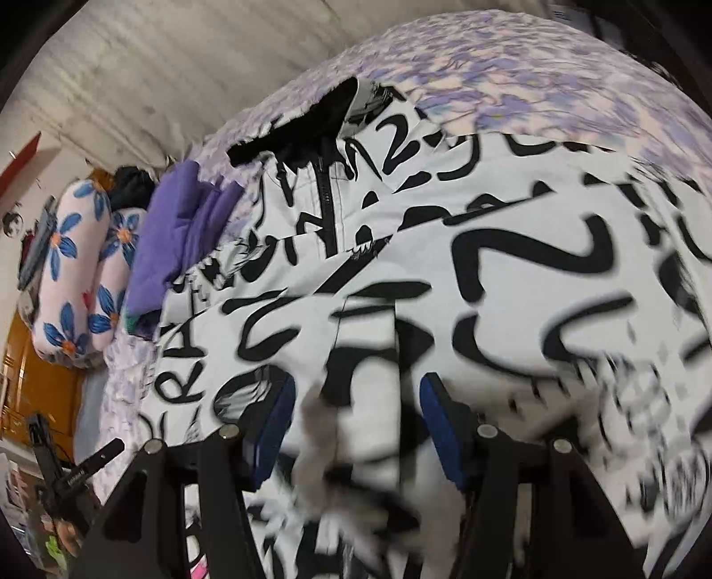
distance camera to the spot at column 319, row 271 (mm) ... 222
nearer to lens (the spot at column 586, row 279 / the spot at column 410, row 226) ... spot at column 586, row 279
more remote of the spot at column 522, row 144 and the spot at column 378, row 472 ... spot at column 522, row 144
